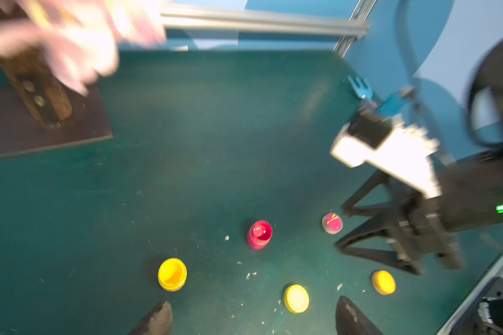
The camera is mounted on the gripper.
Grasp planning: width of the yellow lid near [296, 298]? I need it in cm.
Roughly 3.7 cm.
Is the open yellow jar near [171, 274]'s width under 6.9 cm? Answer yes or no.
yes
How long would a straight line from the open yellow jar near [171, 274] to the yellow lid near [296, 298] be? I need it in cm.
Somewhere around 16.7 cm.
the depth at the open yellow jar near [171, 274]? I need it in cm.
25.4 cm or so.
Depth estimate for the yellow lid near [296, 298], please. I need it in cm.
Maybe 29.0 cm.
